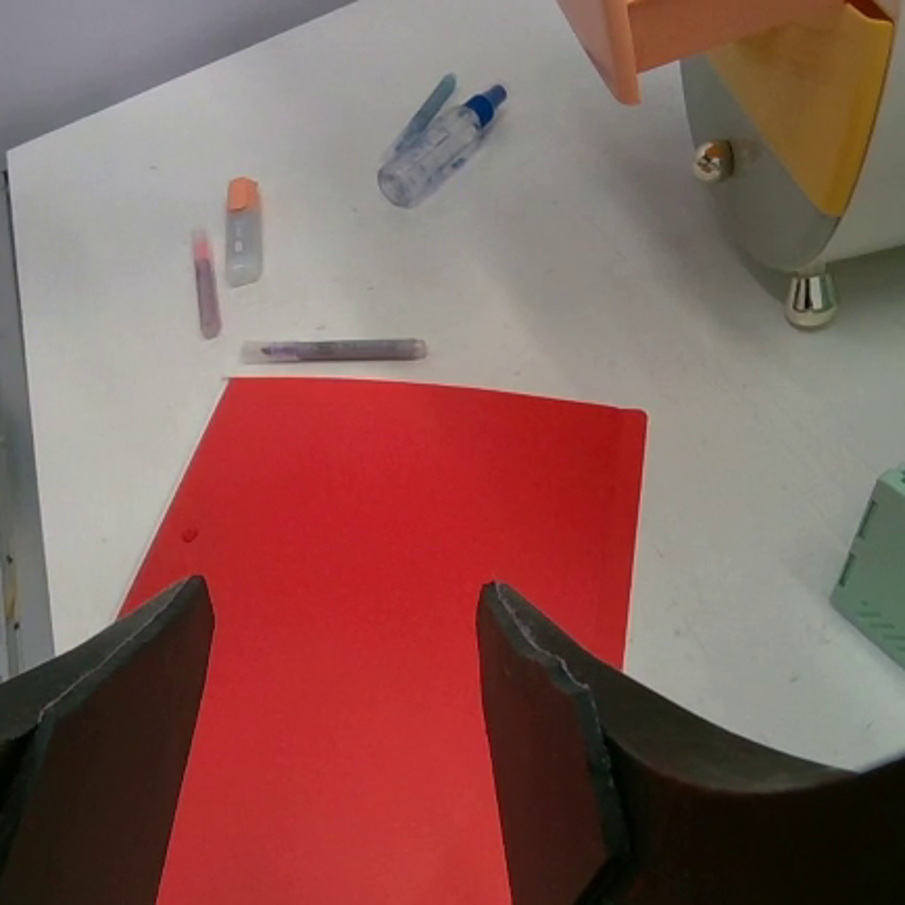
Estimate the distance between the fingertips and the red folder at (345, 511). 10.8 in
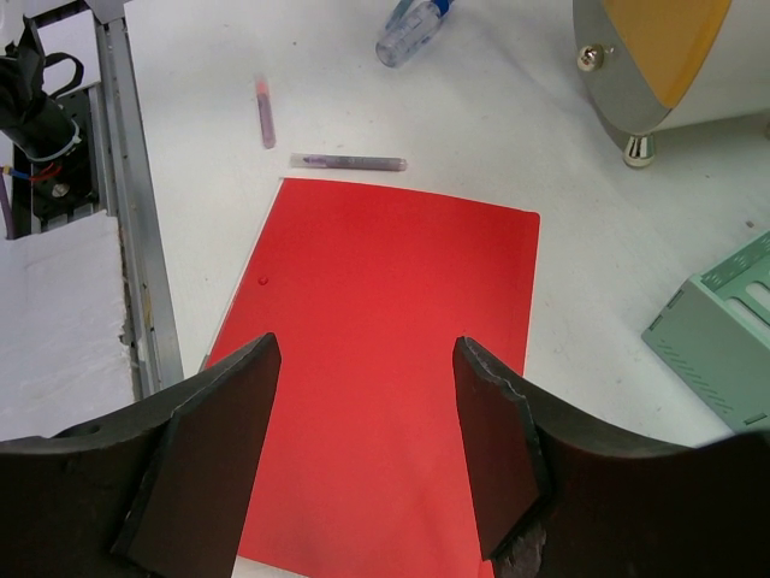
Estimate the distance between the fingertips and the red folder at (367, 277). 9.9 in
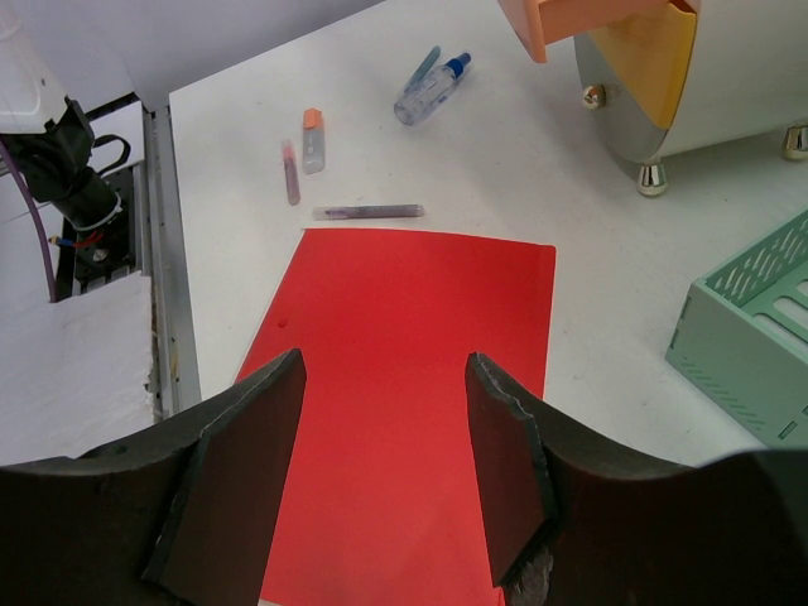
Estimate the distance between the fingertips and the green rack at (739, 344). 9.2 in
